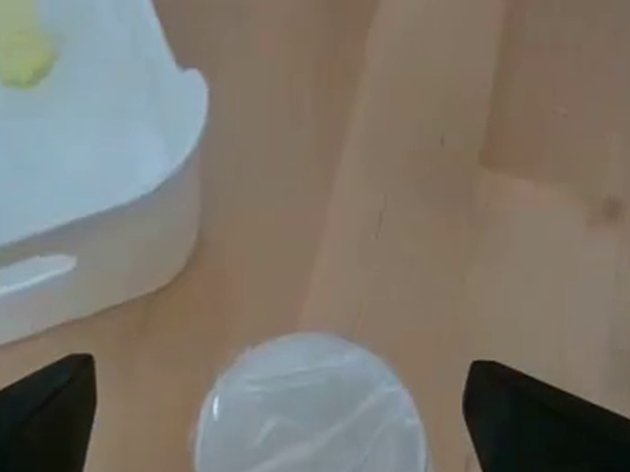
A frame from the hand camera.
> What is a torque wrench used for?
It is used to tighten nuts and bolts to a specific torque.
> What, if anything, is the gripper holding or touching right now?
Nothing; its jaws are open
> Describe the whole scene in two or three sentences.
The camera looks down on a light wooden surface, with two dark gripper fingers at the lower left and right edges. Between them is a round, whitish object with a shiny, wrinkled-looking top. At the upper left is part of a white container with a rounded corner and a small yellow item inside.
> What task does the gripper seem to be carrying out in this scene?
Reaching for a round white object
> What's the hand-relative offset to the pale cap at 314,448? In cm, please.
0.7 cm to the right; 1.5 cm down; 0.4 cm forward
